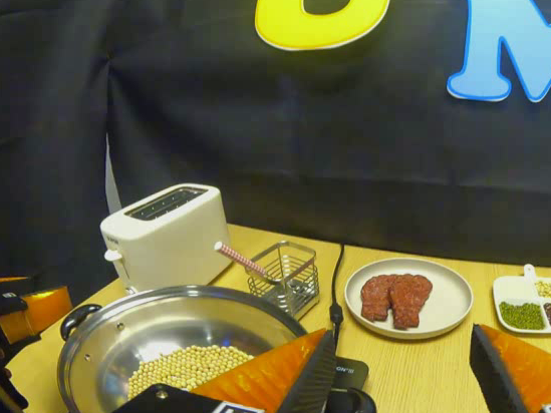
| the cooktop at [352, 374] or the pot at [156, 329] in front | the cooktop |
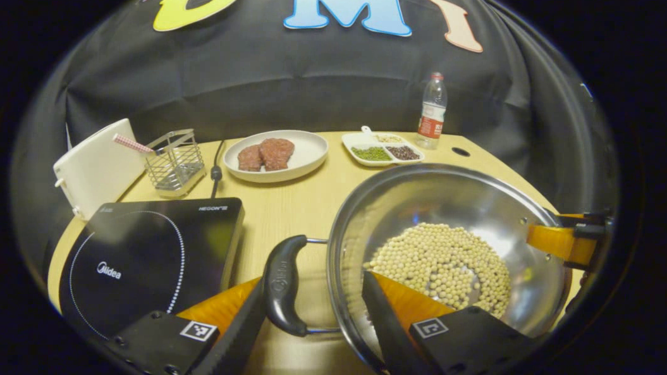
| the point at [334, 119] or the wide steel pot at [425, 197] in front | the wide steel pot at [425, 197] |
